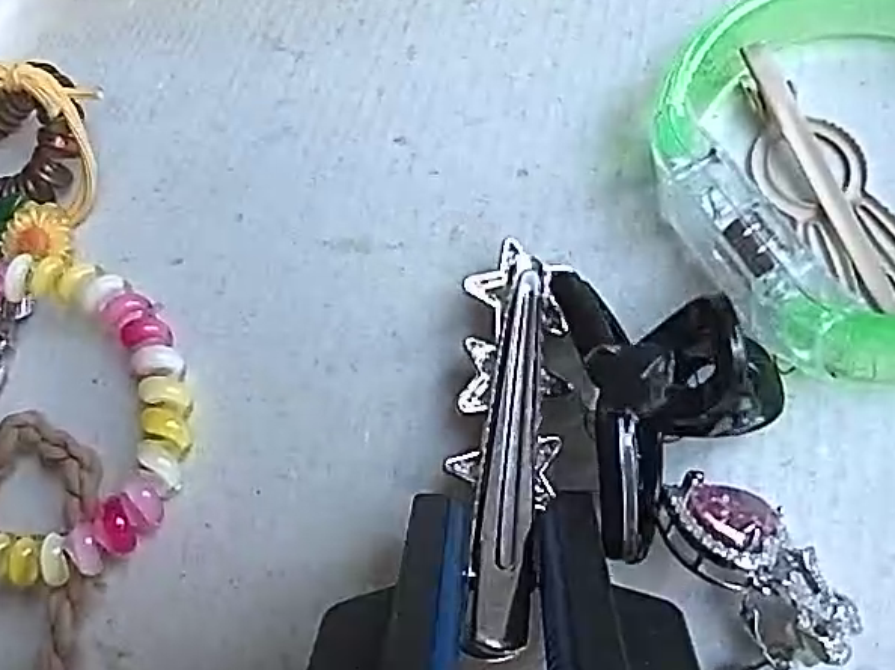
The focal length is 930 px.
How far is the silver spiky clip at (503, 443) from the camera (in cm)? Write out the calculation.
Physical span ~ 6.3 cm
Edge pixels: (482, 658), (523, 249)
Span in the image = sqrt((523 - 482)**2 + (658 - 249)**2) = 411 px
Depth = focal length * physical span / span in the image = 930 * 6.3 / 411 = 14.3 cm
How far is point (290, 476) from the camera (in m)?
0.148
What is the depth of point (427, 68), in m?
0.183
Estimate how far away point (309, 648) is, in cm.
13.4
